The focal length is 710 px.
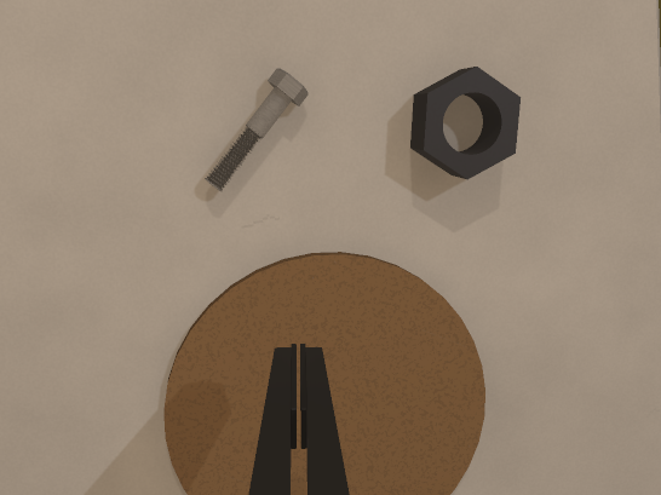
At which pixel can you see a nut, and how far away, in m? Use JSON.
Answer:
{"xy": [493, 128], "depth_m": 0.198}

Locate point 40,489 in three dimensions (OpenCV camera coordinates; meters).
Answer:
(-0.085, 0.071, 0.204)

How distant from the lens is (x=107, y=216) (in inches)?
7.60

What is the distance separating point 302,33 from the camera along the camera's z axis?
7.59 inches

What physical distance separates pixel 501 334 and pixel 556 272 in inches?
0.98

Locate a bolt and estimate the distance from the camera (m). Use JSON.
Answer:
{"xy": [259, 125], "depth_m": 0.188}

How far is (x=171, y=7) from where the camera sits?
18.6cm

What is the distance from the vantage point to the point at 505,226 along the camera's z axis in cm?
21.2

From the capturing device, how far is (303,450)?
0.691 ft

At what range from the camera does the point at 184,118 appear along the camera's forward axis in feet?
0.63

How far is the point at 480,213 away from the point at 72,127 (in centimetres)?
11.7

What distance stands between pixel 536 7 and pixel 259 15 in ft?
0.26

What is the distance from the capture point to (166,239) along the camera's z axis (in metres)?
0.20

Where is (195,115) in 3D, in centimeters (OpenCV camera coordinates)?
(-3.6, -3.6, 19.2)

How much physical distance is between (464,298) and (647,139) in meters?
0.07

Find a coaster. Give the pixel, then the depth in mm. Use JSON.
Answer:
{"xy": [375, 380], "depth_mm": 210}

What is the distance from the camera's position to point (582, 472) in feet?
0.76
